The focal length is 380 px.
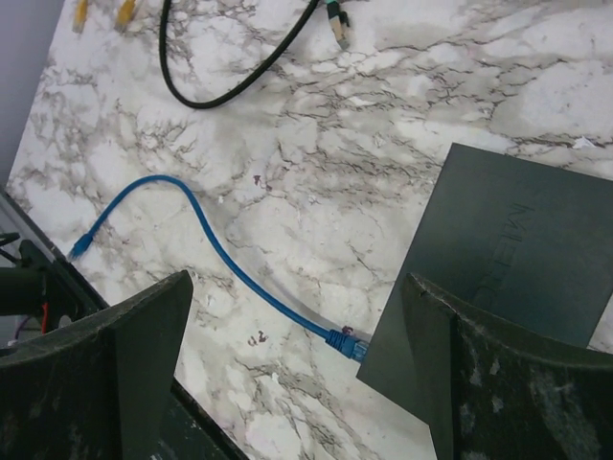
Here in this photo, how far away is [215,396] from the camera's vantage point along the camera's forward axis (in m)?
0.334

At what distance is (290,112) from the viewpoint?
32.2 centimetres

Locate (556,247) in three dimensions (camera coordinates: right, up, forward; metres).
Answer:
(0.126, -0.008, 0.190)

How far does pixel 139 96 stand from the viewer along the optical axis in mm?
446

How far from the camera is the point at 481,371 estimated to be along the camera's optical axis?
0.078m

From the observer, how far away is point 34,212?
22.13 inches

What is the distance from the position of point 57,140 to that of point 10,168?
0.664 ft

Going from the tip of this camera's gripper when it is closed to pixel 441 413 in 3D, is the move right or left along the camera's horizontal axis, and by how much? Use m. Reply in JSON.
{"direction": "right", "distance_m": 0.042}

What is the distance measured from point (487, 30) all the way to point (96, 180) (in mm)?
460

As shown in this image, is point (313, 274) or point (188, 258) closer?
point (313, 274)

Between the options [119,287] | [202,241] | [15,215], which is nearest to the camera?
[202,241]

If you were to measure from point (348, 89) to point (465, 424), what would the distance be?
0.260m

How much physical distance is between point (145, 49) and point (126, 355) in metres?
0.462

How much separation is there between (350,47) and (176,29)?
23.6 cm

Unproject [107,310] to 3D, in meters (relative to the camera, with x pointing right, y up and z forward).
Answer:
(-0.057, -0.022, 0.105)

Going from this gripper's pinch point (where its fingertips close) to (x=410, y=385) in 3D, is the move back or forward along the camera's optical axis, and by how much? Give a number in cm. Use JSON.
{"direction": "forward", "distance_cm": 7.2}

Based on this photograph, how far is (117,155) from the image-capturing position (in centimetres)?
45.8

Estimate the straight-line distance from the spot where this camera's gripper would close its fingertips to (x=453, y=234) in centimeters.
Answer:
11.4

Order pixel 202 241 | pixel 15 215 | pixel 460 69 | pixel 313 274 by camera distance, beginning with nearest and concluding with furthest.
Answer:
pixel 460 69 → pixel 313 274 → pixel 202 241 → pixel 15 215

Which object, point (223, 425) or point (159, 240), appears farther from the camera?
point (159, 240)

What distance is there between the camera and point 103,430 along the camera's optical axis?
0.086m

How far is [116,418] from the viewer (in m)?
0.091

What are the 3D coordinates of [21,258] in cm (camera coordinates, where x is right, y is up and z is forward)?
(-42.6, -3.8, 54.9)

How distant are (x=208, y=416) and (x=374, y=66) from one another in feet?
1.079

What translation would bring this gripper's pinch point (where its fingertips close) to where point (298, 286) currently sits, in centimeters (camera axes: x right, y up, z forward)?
(-0.3, -2.3, 15.0)

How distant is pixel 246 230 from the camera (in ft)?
1.097

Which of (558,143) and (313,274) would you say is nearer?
(558,143)
